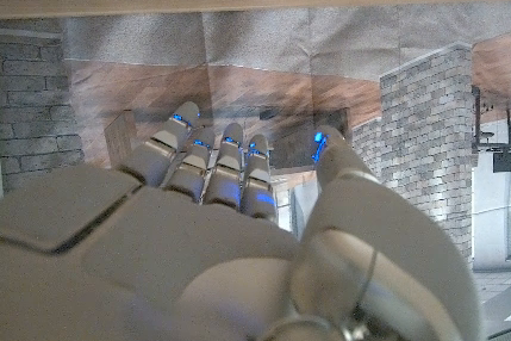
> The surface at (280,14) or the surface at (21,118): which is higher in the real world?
The surface at (21,118).
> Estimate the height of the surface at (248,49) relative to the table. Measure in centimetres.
Around 6.5 centimeters.
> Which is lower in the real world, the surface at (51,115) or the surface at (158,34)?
The surface at (158,34).
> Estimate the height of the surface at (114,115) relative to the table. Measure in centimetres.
Around 15.7 centimeters.
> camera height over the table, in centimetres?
Around 20.4 centimeters.
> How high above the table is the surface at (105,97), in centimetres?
Around 12.7 centimeters.
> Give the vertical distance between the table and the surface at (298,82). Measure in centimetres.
Around 12.9 centimeters.
